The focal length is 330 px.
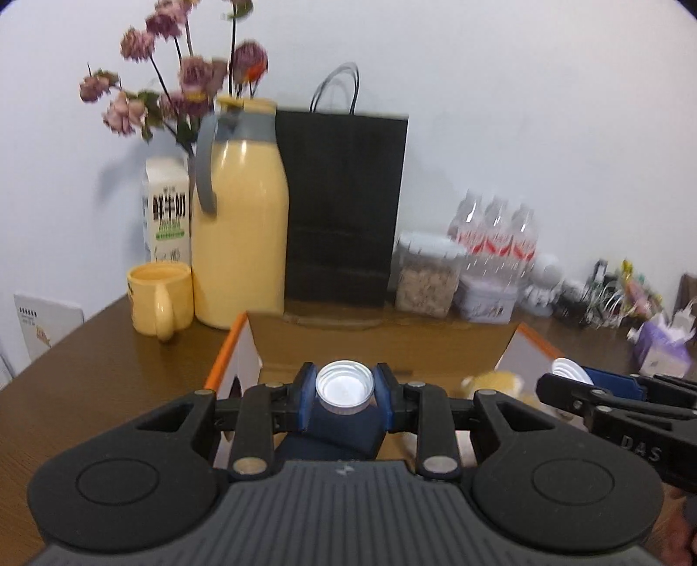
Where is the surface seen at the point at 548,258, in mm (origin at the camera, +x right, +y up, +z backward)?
(433, 70, -599)

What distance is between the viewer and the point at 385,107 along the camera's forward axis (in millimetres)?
557

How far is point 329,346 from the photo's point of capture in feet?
1.138

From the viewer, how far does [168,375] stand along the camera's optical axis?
310 millimetres

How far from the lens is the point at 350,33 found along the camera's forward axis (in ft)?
1.641

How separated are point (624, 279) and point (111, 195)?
130.5cm

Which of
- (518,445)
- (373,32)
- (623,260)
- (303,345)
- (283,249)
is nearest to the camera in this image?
(518,445)

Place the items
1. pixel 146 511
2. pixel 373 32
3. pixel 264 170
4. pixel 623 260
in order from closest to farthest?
pixel 146 511 → pixel 264 170 → pixel 373 32 → pixel 623 260

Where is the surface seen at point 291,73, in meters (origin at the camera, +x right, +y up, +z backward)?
(-0.107, 0.429, -0.531)

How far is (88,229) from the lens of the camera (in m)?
0.631

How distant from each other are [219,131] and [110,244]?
0.508 metres

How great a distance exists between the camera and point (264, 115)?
37.6cm

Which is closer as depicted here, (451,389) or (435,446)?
(435,446)

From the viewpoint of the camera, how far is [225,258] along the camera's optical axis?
1.301 ft

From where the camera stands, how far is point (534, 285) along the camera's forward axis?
24.97 inches

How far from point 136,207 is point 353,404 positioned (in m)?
0.733

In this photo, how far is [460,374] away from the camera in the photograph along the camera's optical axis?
0.376 metres

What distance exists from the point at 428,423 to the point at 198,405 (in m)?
0.066

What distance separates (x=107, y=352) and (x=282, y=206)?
11.93 inches

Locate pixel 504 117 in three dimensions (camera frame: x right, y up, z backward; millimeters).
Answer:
(331, 364, -552)

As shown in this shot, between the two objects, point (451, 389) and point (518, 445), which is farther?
point (451, 389)

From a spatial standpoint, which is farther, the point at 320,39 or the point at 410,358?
the point at 320,39

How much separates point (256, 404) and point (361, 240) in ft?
1.515
